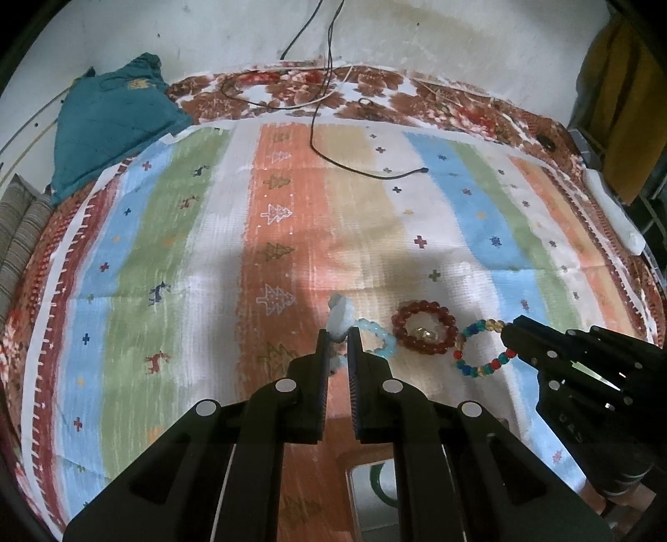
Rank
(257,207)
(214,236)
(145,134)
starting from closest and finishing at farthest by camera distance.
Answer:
(214,236) < (257,207) < (145,134)

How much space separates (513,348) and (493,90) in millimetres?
1079

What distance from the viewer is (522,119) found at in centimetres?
68.3

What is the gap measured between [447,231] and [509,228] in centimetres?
14.8

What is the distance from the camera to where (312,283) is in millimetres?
284

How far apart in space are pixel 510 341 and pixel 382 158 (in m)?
0.39

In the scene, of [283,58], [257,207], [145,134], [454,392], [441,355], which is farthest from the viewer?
[283,58]

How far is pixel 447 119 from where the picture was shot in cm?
60.5

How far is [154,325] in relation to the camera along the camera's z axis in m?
0.23

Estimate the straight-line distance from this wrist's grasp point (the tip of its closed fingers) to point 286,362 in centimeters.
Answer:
12.3

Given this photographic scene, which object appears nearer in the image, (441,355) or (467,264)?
(441,355)

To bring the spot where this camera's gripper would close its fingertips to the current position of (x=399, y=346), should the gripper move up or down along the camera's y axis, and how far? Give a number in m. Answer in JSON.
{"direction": "down", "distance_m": 0.041}

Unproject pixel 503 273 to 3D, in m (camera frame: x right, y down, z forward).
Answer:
(0.235, -0.003, 0.310)

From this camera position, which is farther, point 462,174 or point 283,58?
point 283,58

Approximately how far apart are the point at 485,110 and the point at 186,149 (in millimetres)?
908

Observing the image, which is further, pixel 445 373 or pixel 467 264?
pixel 467 264

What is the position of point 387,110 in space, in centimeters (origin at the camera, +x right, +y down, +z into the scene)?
(13.0, -43.6, 56.9)

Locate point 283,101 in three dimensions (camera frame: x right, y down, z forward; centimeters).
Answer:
(-13.9, -44.1, 53.2)

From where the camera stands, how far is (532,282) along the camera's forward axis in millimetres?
317

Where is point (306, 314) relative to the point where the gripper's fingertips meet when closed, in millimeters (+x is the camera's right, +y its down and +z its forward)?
(-33, 7, 134)

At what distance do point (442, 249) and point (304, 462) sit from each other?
302mm

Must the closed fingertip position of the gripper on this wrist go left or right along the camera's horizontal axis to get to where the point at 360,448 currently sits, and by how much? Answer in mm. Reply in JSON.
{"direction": "right", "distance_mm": 21}

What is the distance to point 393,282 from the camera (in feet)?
0.97

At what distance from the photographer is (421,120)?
56.9 centimetres

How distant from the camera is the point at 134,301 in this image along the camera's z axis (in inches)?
9.38

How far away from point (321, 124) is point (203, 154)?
0.26 metres

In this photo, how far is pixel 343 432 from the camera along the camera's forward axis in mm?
202
